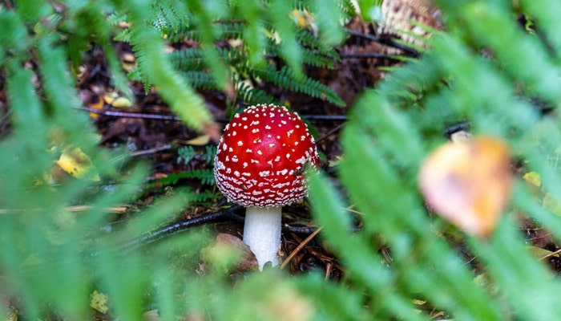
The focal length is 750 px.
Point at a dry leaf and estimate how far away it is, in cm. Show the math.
Pixel: (468, 183)
Opposite edges: (468, 140), (469, 233)
Span in pixels = √((469 - 468)² + (233 - 140)²) = 93 px
Real span ≈ 4.6 cm
Distance from the camera = focal length · real span / span in pixels = 750 · 4.6 / 93 = 37.1 cm
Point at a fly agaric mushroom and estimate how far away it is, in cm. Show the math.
Pixel: (264, 170)
Opposite edges: (259, 268), (270, 104)
Span in pixels = √((270 - 259)² + (268 - 104)²) = 164 px
Real span ≈ 12.2 cm
Distance from the camera = focal length · real span / span in pixels = 750 · 12.2 / 164 = 55.8 cm
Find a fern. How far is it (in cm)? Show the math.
Pixel: (295, 83)
Opposite edges: (248, 67), (343, 103)
Span in pixels = √((343 - 248)² + (103 - 67)²) = 102 px
Real span ≈ 9.1 cm
Distance from the camera = focal length · real span / span in pixels = 750 · 9.1 / 102 = 66.9 cm
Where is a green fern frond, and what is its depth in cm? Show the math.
Pixel: (167, 79)
Opposite edges: (132, 30), (203, 127)
Span in pixels = √((203 - 132)² + (127 - 30)²) = 120 px
Real span ≈ 6.1 cm
Distance from the camera = focal length · real span / span in pixels = 750 · 6.1 / 120 = 38.1 cm
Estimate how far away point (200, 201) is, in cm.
65.4
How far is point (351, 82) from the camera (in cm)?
81.8
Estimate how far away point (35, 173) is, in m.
0.40
